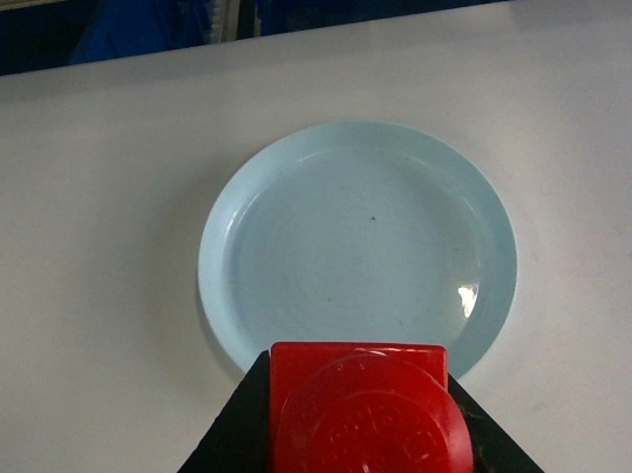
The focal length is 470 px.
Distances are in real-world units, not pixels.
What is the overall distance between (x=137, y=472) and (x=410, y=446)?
0.773 feet

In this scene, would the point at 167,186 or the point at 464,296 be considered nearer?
the point at 464,296

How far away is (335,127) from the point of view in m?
0.321

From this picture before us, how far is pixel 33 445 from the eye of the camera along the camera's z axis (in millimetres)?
256

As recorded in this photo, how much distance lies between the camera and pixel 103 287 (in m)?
0.298

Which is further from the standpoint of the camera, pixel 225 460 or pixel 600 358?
pixel 600 358

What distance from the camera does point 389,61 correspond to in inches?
14.32

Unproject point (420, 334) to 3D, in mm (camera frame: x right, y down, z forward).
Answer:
(58, 55, 264)

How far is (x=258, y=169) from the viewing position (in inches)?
12.26

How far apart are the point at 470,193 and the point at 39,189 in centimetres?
30.0

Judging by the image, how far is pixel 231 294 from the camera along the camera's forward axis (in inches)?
11.08

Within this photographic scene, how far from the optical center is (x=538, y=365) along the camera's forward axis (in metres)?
0.253

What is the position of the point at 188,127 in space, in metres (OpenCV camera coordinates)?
(-0.095, -0.081, 0.352)

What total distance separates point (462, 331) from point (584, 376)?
0.066 meters

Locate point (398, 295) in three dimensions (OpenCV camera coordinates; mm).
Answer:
(48, 35, 276)

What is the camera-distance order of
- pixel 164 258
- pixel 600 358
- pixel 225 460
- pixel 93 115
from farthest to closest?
pixel 93 115
pixel 164 258
pixel 600 358
pixel 225 460

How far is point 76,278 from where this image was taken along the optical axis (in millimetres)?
303

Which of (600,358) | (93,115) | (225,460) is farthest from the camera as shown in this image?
(93,115)

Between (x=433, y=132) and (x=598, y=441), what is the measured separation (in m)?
0.208

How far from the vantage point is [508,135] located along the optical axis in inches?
12.76

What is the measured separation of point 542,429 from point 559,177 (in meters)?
0.157

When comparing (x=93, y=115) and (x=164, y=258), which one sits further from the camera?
(x=93, y=115)

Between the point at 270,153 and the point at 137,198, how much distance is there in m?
0.099
